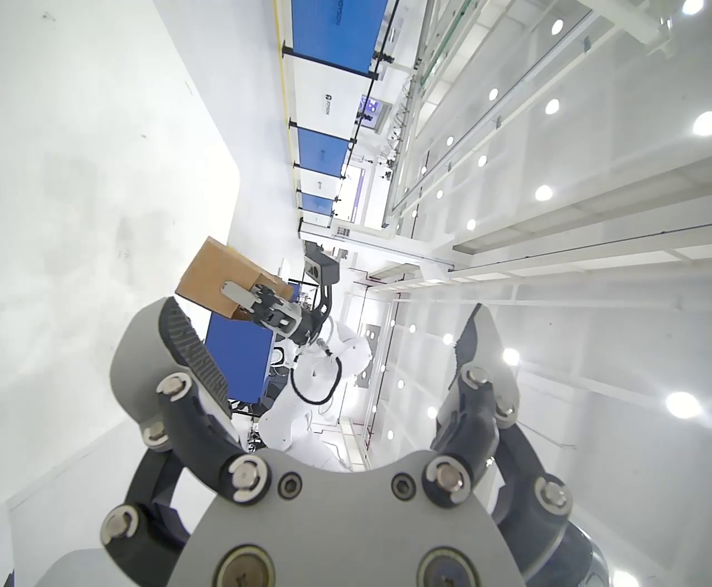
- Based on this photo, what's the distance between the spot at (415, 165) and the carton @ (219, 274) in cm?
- 879 centimetres
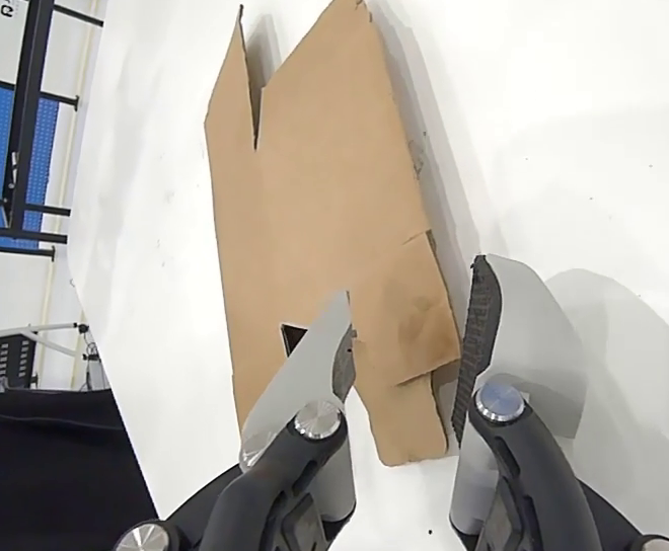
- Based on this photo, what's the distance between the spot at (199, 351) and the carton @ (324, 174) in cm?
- 17 centimetres
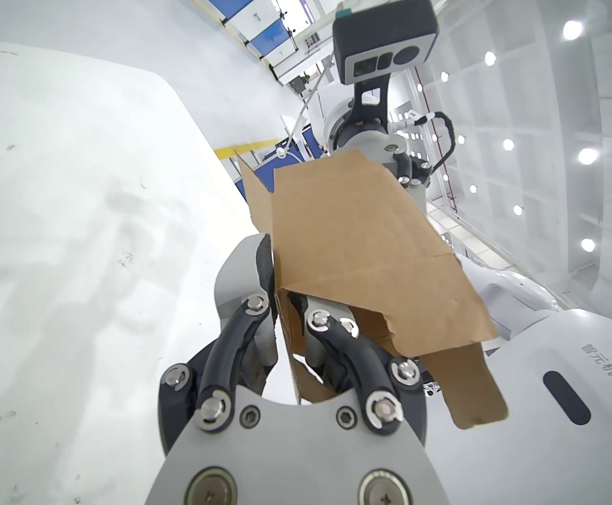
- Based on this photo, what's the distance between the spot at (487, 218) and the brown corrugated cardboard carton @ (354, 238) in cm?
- 796 centimetres
